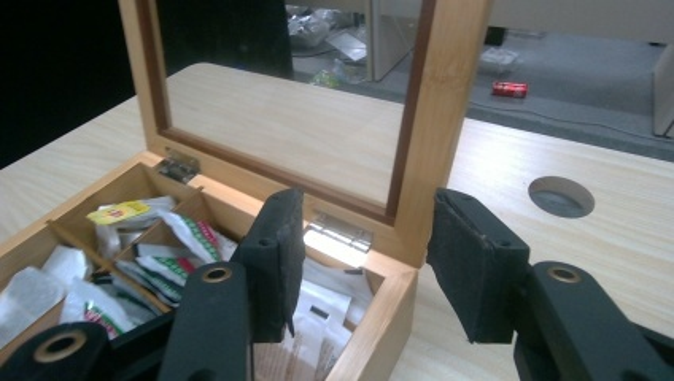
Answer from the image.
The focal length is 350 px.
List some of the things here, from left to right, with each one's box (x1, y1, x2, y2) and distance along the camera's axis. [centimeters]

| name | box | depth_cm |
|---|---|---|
| wooden box | [0, 0, 490, 379] | 23.3 |
| tea bag packet | [0, 267, 65, 348] | 19.3 |
| tea bag packet | [41, 244, 92, 291] | 20.1 |
| tea bag packet | [60, 279, 135, 340] | 17.6 |
| tea bag packet | [87, 197, 175, 259] | 22.1 |
| tea bag packet | [110, 273, 162, 316] | 18.1 |
| tea bag packet | [134, 243, 203, 287] | 19.9 |
| tea bag packet | [159, 211, 237, 264] | 20.2 |
| white paper packet | [254, 316, 324, 381] | 17.5 |
| white paper packet | [294, 279, 351, 327] | 17.6 |
| tea bag packet | [304, 259, 374, 325] | 18.3 |
| white paper packet | [315, 325, 351, 381] | 17.6 |
| red soda can | [491, 81, 528, 98] | 154.2 |

